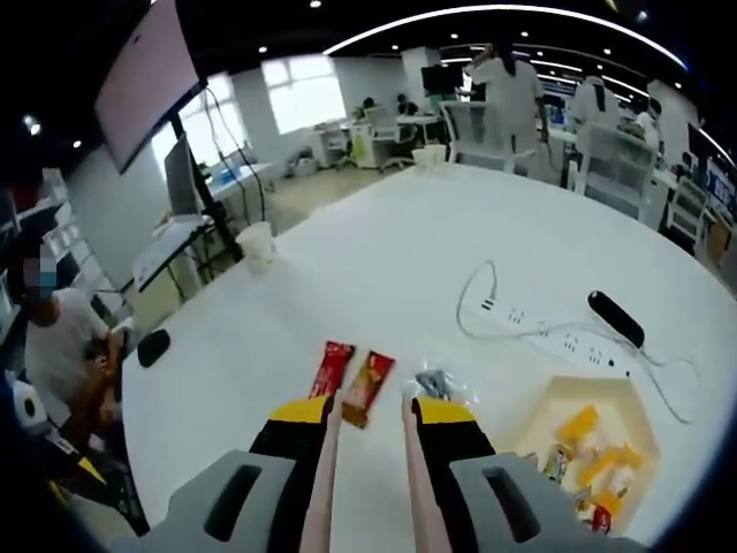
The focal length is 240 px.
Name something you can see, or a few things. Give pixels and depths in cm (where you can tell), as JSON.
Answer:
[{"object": "red bar", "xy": [334, 366], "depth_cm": 25.9}, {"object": "brown snack bar", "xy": [367, 386], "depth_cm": 23.5}, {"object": "container", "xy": [591, 444]}, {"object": "white power strip", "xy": [565, 343], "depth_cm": 22.3}]

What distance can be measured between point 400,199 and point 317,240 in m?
0.239

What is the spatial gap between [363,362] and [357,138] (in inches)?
151.71

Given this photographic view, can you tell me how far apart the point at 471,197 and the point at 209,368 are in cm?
65.5

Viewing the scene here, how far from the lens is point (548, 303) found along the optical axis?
0.898ft

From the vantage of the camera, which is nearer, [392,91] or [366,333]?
[366,333]

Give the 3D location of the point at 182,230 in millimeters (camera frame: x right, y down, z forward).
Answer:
(-527, -151, 516)

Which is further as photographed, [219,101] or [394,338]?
[219,101]

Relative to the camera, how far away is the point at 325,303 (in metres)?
0.360

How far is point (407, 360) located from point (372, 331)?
62 millimetres

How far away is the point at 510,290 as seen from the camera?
307mm

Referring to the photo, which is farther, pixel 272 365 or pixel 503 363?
pixel 272 365

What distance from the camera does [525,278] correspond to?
0.318 m

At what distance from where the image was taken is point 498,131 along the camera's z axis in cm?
107.2

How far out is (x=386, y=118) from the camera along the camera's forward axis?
2782 millimetres

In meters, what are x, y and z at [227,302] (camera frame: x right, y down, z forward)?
(-0.279, 0.033, 0.412)

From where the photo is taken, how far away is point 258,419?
0.762 feet

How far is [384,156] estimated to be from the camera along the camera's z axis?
3413 millimetres
